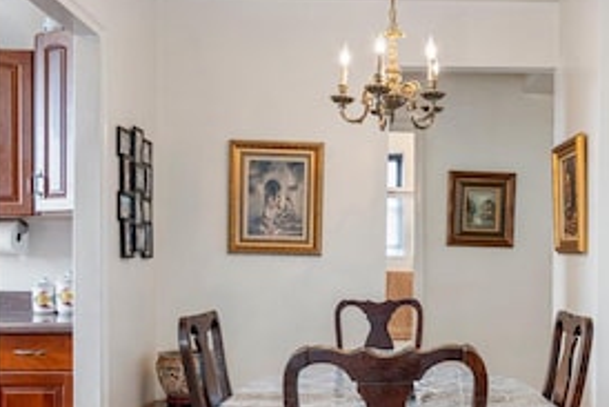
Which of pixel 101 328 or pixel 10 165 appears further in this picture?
pixel 10 165

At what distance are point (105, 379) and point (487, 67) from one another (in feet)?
8.20

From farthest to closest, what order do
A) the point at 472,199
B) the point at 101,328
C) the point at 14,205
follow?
1. the point at 472,199
2. the point at 14,205
3. the point at 101,328

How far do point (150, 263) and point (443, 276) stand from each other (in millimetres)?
2229

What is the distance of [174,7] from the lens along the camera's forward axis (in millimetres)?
4098

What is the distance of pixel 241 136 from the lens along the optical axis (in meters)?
4.00

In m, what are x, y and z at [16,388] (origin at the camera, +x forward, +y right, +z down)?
(3.20, -1.19, 0.79)

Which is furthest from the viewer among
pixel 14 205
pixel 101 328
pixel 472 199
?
pixel 472 199

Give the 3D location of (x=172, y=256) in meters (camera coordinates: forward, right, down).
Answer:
(3.99, -0.69, 0.30)

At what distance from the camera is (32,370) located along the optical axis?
10.5ft

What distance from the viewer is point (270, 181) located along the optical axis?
3.97 meters

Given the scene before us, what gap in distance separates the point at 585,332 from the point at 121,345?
2125mm

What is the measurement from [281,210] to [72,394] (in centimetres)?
140

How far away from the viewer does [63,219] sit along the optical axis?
156 inches

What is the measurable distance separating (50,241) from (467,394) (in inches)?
100

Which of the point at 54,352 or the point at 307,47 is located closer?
the point at 54,352

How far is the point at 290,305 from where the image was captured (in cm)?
393

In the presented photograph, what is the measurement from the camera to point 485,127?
522 centimetres

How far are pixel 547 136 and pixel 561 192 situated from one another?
1.63 m

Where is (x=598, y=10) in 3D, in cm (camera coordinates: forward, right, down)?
(319, 136, -89)

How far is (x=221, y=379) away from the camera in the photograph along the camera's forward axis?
258 cm

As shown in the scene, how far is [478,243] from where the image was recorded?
514 centimetres

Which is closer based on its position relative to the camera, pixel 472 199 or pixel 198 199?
pixel 198 199
